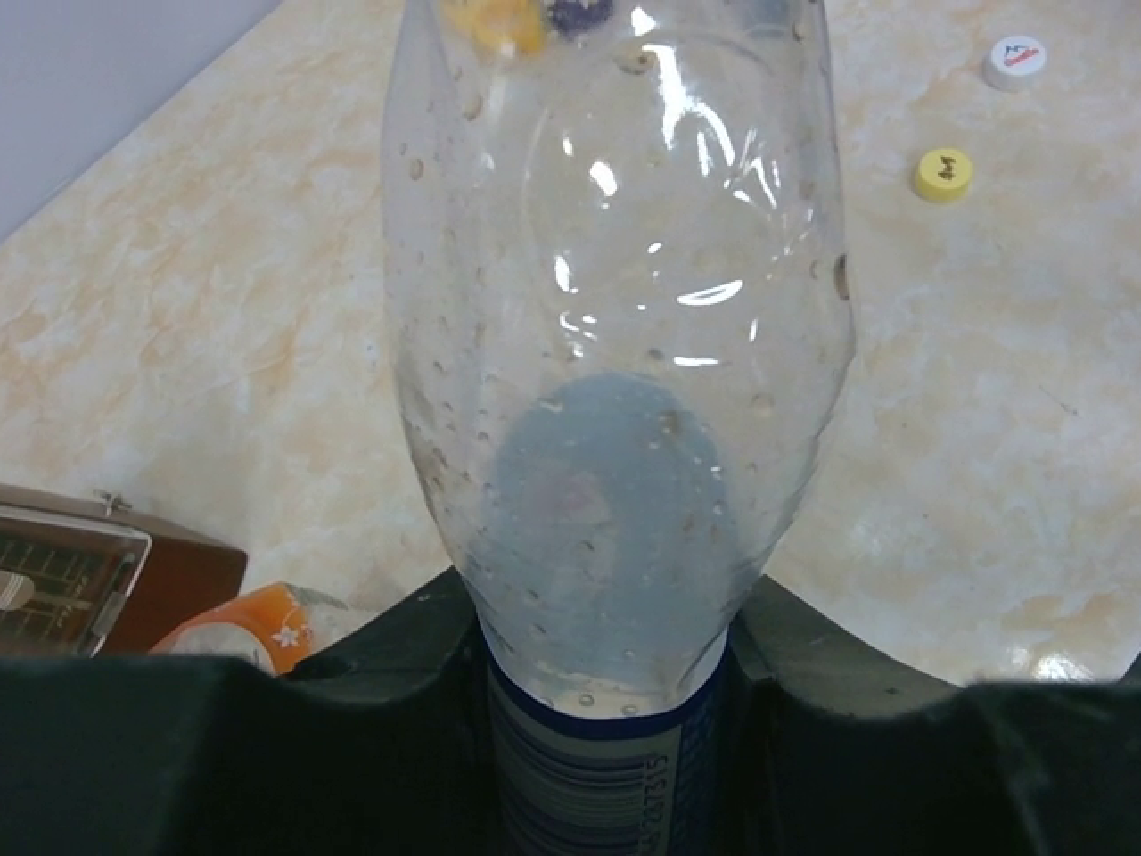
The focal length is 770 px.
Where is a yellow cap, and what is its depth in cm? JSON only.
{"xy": [943, 173], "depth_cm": 43.6}
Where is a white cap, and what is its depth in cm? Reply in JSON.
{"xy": [1013, 61], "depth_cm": 45.2}
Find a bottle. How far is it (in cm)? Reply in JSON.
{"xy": [628, 321], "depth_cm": 8.1}
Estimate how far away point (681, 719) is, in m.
0.089
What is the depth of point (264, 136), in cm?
54.4
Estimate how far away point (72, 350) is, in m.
0.502
